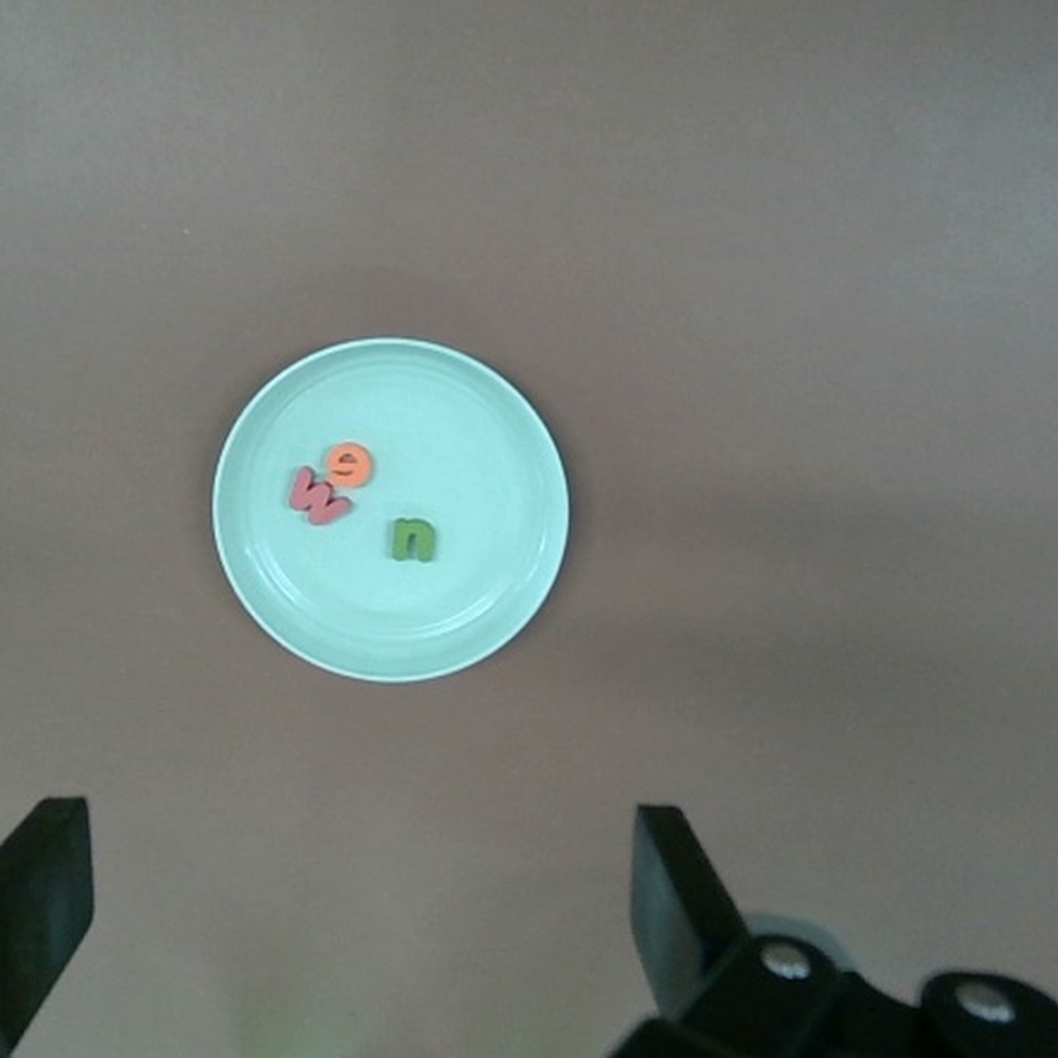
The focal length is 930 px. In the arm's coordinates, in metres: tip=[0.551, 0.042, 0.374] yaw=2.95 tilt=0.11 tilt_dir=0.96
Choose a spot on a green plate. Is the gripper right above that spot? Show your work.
Green plate: pixel (474, 605)
Going straight down, the gripper lands at: (433, 454)
Offset right in the picture ≈ 0.023 m
Offset up in the picture ≈ -0.091 m
Picture right, in the arm's axes = (cos(yaw), sin(yaw)) = (cos(2.95), sin(2.95)) = (-0.982, 0.190)
Picture up, in the arm's axes = (-sin(yaw), cos(yaw)) = (-0.190, -0.982)
Move = offset right * picture right + offset up * picture up = 0.023 * (-0.982, 0.190) + (-0.091) * (-0.190, -0.982) = (-0.005, 0.094) m
Target = tip + move = (0.551, 0.042) + (-0.005, 0.094) = (0.546, 0.136) m
Length of the move = sqrt((-0.005)^2 + 0.094^2) = 0.094 m
Lined up (within 0.02 m)? 0.094 >= 0.02, so no
